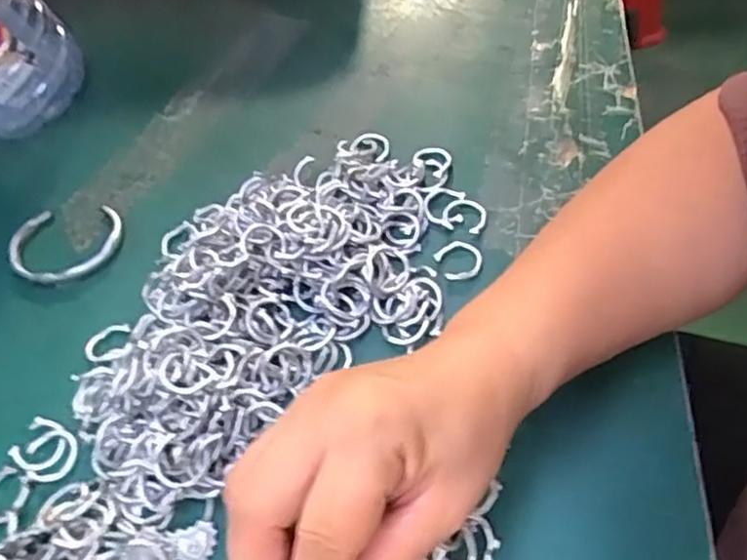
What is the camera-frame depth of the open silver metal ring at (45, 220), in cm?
40.6
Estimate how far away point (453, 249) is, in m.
0.374
